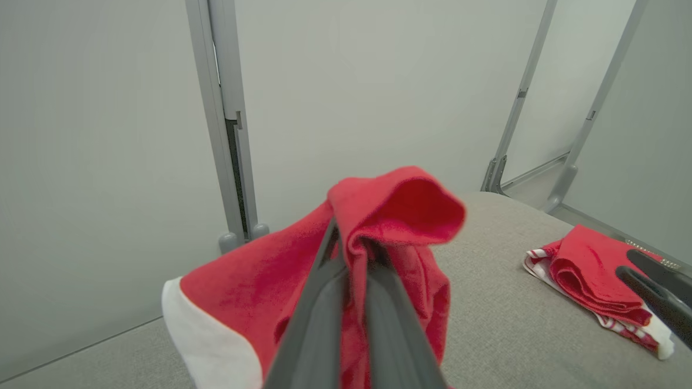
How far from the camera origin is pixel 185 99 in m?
0.481

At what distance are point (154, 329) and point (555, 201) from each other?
134.2 centimetres

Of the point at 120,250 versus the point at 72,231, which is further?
the point at 120,250

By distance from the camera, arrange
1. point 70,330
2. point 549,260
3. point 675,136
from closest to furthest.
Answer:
point 549,260
point 70,330
point 675,136

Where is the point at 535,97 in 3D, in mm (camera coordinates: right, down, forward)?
(751, -387, 1115)

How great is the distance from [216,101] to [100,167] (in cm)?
20.6

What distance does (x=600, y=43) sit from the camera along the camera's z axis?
1.209 metres

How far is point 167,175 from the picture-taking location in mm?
519

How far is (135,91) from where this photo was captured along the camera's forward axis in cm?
43.9

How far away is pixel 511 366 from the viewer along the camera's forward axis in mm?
271

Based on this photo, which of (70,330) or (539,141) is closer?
(70,330)

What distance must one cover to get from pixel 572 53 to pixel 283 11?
1.220 metres

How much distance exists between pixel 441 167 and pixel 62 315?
101.7 centimetres

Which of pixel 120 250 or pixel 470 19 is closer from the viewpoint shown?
pixel 120 250

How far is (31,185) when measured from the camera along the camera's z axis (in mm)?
416

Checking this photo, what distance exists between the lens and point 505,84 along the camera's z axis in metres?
0.972

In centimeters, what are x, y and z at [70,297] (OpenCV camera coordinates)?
(-49.7, 18.5, 51.5)

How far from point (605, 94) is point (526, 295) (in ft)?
3.312

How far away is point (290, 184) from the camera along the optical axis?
67.9 cm

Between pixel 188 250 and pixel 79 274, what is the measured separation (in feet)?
0.579

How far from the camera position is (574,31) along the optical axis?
1.055m

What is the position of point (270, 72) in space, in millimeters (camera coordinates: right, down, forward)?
(-138, -222, 536)

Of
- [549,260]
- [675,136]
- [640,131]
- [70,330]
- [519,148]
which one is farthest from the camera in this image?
[519,148]
